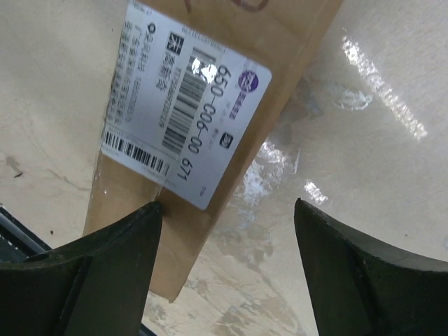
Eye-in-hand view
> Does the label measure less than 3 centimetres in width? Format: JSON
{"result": false}
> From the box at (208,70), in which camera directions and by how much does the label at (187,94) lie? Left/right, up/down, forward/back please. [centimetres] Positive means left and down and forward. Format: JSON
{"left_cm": 1.0, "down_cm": 0.8, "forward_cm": 0.7}
